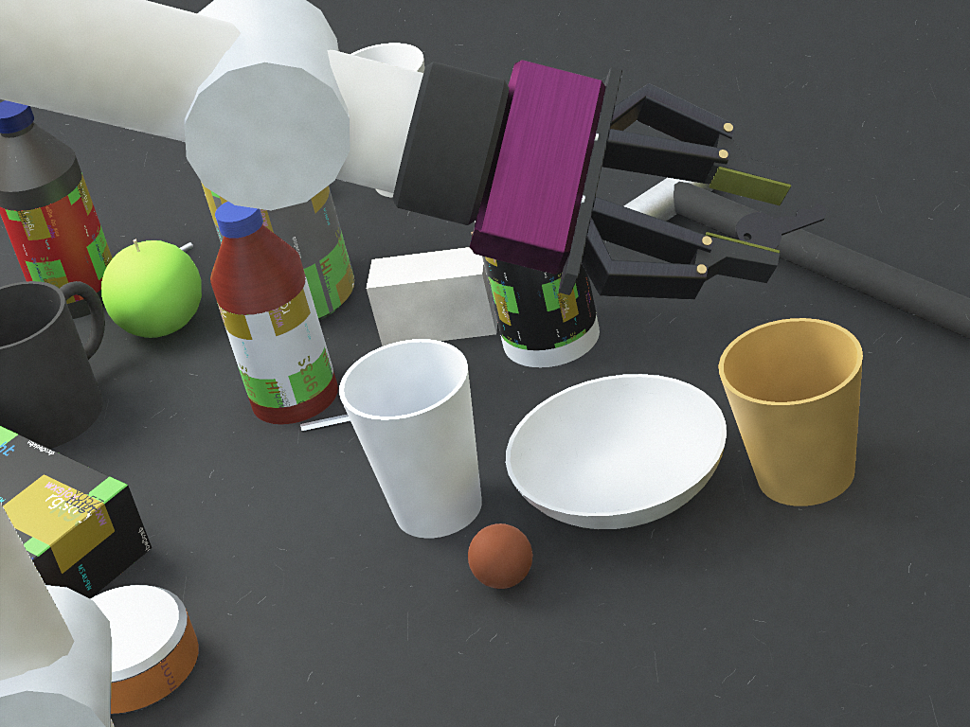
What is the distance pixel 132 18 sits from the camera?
3.094 ft

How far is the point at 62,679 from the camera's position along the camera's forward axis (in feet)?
3.52

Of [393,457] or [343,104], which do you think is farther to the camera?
[393,457]

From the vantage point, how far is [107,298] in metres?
1.59

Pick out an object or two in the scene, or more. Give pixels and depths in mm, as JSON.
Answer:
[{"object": "hammer", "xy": [814, 255], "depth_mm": 1506}, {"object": "mug", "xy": [47, 363], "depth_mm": 1501}]

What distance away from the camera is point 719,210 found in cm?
157.1

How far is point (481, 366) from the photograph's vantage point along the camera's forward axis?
1512mm

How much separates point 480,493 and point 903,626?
0.30 m

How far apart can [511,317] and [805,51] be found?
45.5 centimetres

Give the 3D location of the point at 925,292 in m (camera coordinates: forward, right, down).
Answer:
(1.438, 0.297, -0.048)

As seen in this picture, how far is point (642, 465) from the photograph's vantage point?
1382 mm

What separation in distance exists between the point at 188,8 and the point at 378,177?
1158mm

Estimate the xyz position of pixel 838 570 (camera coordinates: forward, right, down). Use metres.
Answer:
(1.274, 0.211, 0.123)

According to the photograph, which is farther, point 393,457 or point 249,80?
point 393,457

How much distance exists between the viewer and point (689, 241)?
98.8 cm

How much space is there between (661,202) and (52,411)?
0.47m

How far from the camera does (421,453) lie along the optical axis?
4.331 feet

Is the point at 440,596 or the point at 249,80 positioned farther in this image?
the point at 440,596
